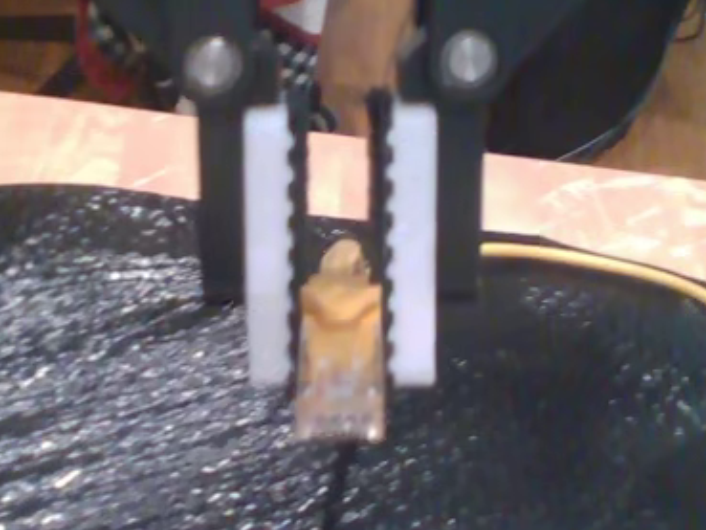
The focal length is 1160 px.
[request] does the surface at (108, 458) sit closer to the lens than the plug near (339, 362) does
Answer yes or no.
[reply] no
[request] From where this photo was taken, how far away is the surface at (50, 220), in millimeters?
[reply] 510 mm, roughly.
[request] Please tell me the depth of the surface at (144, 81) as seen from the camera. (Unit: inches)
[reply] Maybe 48.6 in.
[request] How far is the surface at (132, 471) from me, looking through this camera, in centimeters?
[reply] About 43.7 cm from the camera.
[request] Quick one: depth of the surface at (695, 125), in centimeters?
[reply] Depth: 193.2 cm.
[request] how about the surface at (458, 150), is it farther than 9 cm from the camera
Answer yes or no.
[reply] yes
